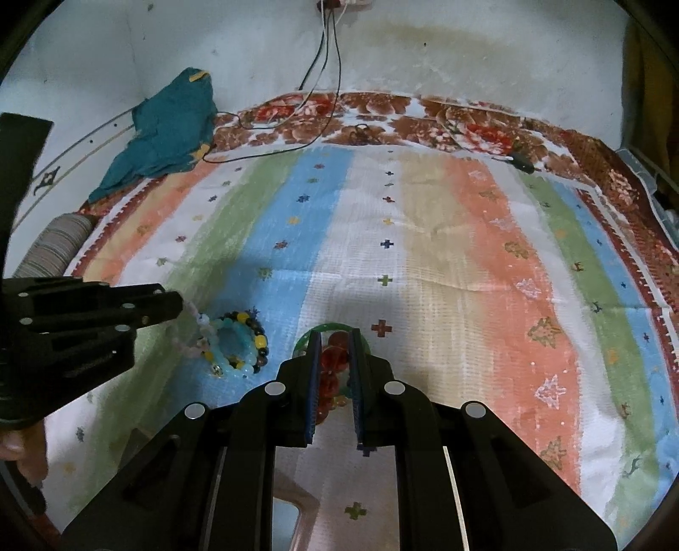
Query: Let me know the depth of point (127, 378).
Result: 21.0 cm.
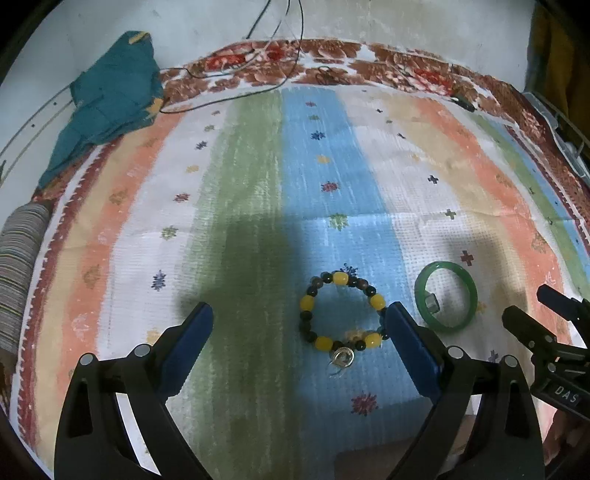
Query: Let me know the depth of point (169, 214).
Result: 24.4 cm.
